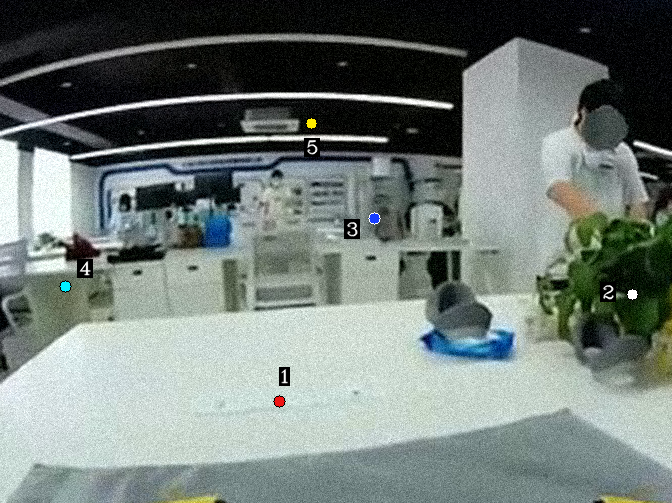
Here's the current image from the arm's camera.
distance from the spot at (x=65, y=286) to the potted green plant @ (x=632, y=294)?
3.49 m
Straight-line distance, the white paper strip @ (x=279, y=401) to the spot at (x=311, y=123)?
6.18 m
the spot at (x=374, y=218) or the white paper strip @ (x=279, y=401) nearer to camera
the white paper strip @ (x=279, y=401)
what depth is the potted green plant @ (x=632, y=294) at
0.60 m
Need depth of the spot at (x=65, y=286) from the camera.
2.87 m
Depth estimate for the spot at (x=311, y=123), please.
6.37 m
